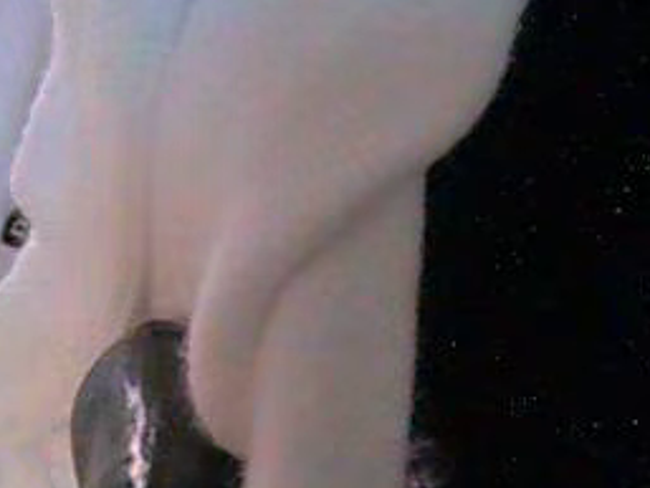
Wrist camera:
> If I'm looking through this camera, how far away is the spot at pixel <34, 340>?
roughly 10.6 centimeters
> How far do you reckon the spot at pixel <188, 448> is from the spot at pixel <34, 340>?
roughly 4.8 centimeters
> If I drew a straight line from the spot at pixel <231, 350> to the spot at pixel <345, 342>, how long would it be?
roughly 0.7 centimeters
